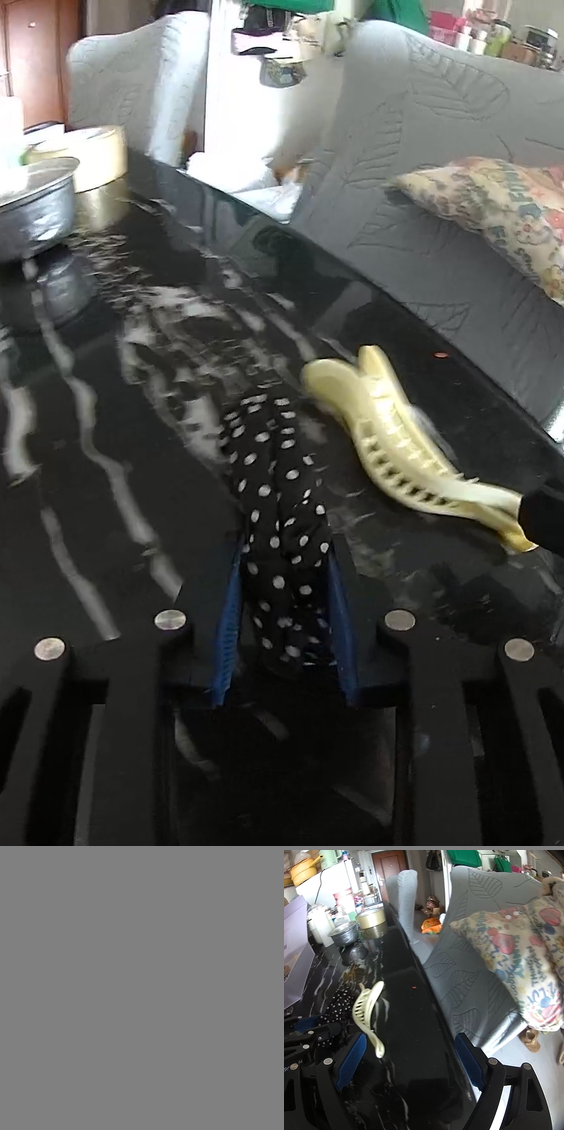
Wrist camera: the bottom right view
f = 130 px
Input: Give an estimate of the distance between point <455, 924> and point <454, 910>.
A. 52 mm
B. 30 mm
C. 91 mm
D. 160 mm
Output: D
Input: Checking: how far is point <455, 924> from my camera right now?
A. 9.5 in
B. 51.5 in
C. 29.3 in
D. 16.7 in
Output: A
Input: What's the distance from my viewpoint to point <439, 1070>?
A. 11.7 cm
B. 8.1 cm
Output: A
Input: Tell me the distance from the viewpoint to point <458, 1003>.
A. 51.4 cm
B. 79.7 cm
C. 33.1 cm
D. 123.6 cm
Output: C
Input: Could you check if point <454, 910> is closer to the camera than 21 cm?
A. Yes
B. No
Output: B
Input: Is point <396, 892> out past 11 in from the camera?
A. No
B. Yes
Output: B
